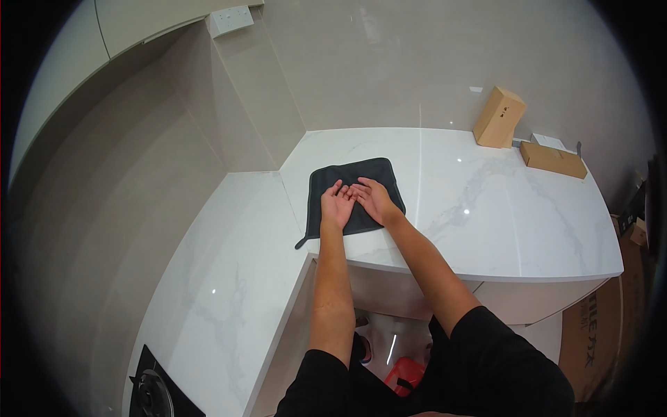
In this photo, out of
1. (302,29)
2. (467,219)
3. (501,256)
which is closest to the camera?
(501,256)

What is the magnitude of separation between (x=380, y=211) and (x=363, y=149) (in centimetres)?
33.4

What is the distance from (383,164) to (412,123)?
281 millimetres

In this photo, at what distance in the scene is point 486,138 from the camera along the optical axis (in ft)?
1.931

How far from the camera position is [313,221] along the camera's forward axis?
1.973ft

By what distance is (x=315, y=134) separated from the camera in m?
0.912

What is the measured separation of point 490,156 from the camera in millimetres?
572

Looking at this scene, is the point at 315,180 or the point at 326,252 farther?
the point at 315,180

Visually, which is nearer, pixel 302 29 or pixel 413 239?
pixel 413 239

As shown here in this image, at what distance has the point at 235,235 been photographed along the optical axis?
642mm

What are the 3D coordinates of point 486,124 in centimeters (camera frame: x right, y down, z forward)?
(51.8, -28.8, 55.3)

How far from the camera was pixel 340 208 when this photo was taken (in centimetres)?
55.4

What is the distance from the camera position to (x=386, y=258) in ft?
1.567

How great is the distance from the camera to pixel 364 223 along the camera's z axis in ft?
1.768

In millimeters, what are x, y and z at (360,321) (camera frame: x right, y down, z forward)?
(140, 604, 1040)

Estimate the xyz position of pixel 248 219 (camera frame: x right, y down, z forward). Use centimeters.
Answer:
(-28.7, 3.5, 67.3)

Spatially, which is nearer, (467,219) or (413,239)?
(413,239)

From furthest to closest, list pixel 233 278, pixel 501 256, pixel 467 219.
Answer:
pixel 233 278, pixel 467 219, pixel 501 256

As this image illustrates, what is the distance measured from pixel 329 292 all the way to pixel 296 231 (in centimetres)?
27.3

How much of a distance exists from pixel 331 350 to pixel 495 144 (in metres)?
0.799

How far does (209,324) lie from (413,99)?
1089 millimetres

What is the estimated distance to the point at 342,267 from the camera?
1.365 ft

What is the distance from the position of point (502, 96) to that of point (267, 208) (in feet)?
2.840
